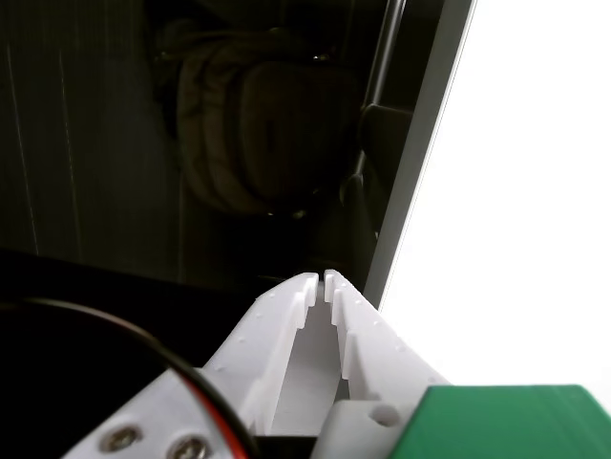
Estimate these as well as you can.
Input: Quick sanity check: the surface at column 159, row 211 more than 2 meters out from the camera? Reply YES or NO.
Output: NO
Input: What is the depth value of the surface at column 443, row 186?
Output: The surface at column 443, row 186 has a depth from the camera of 0.111 meters.
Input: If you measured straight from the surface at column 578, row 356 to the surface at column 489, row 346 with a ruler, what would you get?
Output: In the real scene, the surface at column 578, row 356 and the surface at column 489, row 346 are separated by 0.037 meters, point to point.
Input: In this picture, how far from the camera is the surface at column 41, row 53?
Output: Relative to the camera, the surface at column 41, row 53 sits at a depth of 0.765 meters.
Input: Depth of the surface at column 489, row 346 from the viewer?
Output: In this image, the depth of the surface at column 489, row 346 is roughly 0.134 meters.
